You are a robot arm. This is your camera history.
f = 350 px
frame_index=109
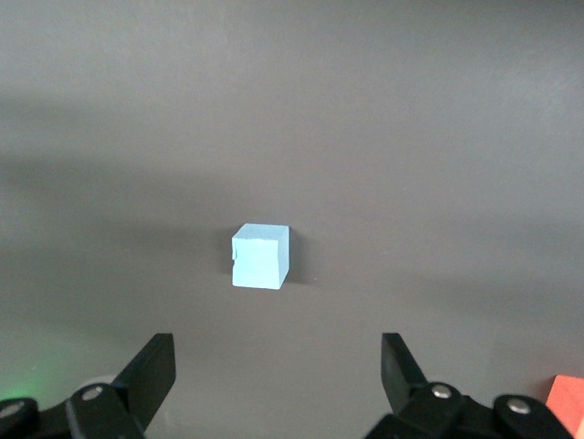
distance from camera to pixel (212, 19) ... 15.6 inches
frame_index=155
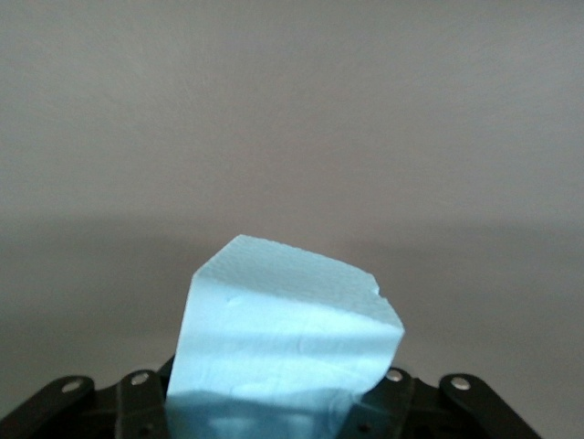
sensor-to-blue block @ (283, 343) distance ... 3.8 inches
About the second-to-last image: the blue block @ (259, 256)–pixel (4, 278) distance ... 17.1 inches
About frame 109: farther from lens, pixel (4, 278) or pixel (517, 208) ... pixel (4, 278)
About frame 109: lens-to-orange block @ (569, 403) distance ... 17.3 inches
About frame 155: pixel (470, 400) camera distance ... 3.9 inches
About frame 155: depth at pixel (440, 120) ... 10.6 inches
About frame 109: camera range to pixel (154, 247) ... 19.4 inches
